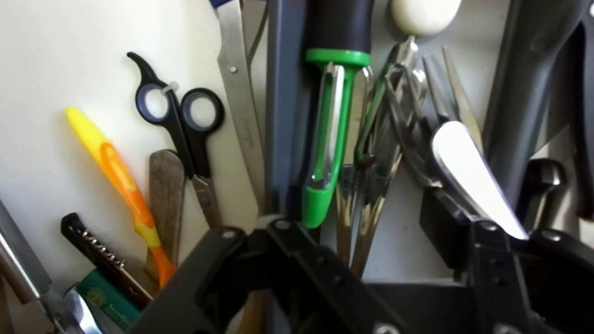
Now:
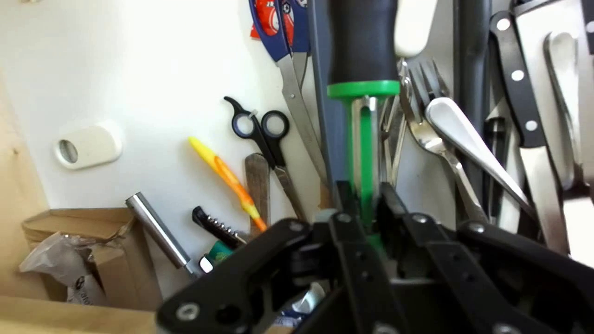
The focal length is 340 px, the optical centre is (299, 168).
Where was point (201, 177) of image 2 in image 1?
[81, 172]
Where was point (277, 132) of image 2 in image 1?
[203, 124]
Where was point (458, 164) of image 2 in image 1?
hidden
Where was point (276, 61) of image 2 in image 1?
[216, 7]
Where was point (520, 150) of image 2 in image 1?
[580, 222]
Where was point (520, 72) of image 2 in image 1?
out of view
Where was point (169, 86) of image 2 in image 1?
[44, 19]
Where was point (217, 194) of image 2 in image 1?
[103, 201]
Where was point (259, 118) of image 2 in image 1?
[179, 97]
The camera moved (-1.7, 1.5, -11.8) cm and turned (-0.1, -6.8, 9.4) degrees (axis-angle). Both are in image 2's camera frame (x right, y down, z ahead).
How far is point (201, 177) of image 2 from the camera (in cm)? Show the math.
In image 1: (81, 172)
Lens distortion: small
Corrected for the turn = (81, 172) rotated by (0.1, 6.8, -9.4) degrees = (137, 201)
Parallax in x = 137 - 201 = -64 px
Pixels from centre = 137 - 299 = -162 px
Depth = (focal length * move right - pixels from centre * move ahead) / parallax = (340 * (-1.7) - (-162) * (-11.8)) / (-64) = (-578 - 1911.6) / (-64) = -2489.6 / (-64) = 38.9 cm
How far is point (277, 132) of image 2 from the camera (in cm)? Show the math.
In image 1: (203, 124)
Lens distortion: small
Corrected for the turn = (203, 124) rotated by (0.1, 6.8, -9.4) degrees = (239, 137)
Parallax in x = 239 - 277 = -38 px
Pixels from centre = 239 - 299 = -60 px
Depth = (focal length * move right - pixels from centre * move ahead) / parallax = (340 * (-1.7) - (-60) * (-11.8)) / (-38) = (-578 - 708) / (-38) = -1286 / (-38) = 33.8 cm
